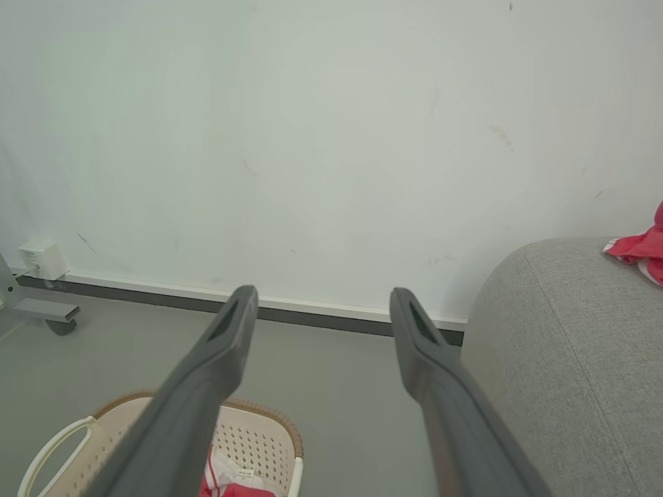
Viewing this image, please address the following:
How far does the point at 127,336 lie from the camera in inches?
30.06

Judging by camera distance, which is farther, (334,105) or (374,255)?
(374,255)

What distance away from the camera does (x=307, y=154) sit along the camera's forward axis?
59.3cm

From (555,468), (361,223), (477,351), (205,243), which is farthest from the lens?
(205,243)

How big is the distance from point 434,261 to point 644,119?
364 mm

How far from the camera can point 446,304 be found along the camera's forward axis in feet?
2.217

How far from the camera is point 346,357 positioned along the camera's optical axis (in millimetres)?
695

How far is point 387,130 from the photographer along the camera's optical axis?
1.795 feet

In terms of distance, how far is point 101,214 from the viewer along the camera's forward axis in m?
0.758

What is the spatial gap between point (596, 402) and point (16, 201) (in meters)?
1.156

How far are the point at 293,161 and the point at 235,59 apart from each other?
0.178 metres

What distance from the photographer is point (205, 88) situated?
0.578m

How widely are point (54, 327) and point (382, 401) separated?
30.47 inches

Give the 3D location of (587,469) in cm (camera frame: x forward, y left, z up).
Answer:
(20.6, -17.3, -14.9)

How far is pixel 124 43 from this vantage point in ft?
1.872

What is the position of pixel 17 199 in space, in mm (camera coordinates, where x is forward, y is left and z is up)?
(798, 777, 122)

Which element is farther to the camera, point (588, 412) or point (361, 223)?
point (361, 223)

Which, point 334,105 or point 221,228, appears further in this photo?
point 221,228

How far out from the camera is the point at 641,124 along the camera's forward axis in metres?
0.465

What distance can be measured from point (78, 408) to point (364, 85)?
0.771 metres

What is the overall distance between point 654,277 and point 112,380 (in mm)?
865

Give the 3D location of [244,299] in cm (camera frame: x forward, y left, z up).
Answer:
(9.6, 2.5, -1.5)

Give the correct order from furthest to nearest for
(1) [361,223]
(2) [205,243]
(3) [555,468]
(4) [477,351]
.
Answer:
(2) [205,243], (1) [361,223], (4) [477,351], (3) [555,468]
